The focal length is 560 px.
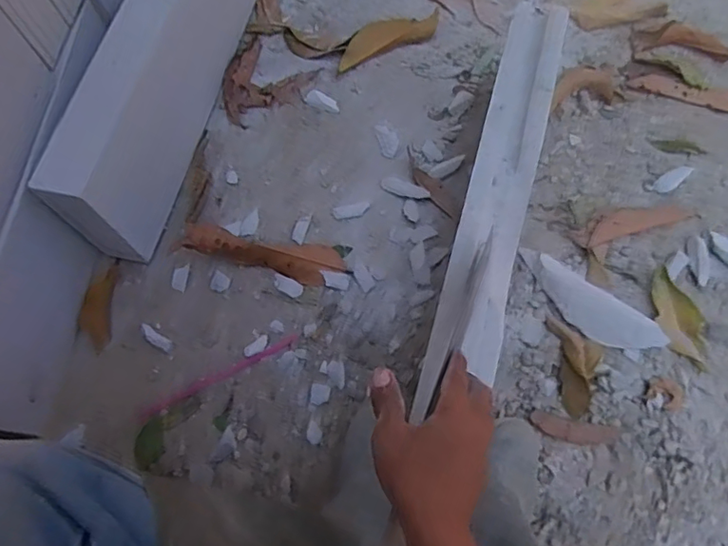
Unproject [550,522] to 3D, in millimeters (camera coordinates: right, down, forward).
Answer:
(232, 309, 700)

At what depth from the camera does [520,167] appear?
69.9 cm

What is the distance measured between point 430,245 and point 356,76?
1.126ft

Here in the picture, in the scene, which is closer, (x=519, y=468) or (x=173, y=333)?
(x=519, y=468)

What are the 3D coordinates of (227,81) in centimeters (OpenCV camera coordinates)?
(-23.2, -32.6, 96.2)

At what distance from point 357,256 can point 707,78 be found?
2.191 feet

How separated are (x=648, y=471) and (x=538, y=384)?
170mm

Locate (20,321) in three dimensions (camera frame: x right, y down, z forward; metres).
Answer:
(-0.427, 0.061, 0.702)

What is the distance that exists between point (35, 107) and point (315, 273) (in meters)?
0.419

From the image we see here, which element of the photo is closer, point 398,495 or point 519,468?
point 398,495

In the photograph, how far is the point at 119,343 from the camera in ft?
2.652

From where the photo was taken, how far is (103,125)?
2.333ft

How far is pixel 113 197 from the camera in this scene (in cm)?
74.7

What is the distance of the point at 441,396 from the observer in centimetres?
45.6

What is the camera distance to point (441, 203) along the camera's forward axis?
86.5 cm

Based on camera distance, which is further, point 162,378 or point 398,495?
point 162,378

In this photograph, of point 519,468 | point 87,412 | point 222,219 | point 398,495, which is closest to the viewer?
point 398,495

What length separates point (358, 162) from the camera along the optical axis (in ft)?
2.950

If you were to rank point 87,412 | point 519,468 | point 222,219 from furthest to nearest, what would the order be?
point 222,219 > point 87,412 > point 519,468

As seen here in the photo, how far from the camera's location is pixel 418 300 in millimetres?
807

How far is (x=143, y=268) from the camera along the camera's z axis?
85.0 cm

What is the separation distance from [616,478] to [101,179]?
2.483ft

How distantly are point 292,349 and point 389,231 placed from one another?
0.228 m
